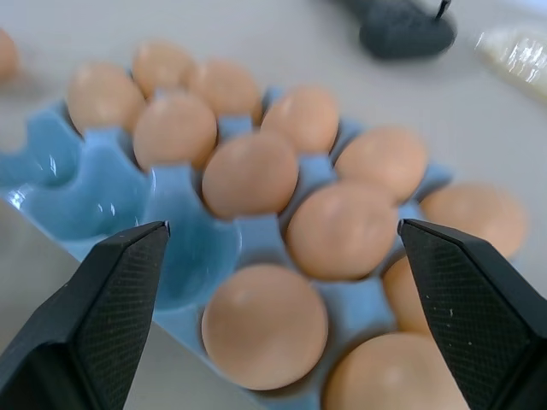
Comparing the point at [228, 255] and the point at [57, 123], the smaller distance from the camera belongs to the point at [228, 255].
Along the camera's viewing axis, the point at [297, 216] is 148 mm out.
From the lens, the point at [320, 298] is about 119 mm away.
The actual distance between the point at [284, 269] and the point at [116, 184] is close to 97 mm.
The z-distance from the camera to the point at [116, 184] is 166 mm.
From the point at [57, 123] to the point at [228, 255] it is 129 mm.
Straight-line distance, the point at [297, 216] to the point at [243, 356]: 65 mm.
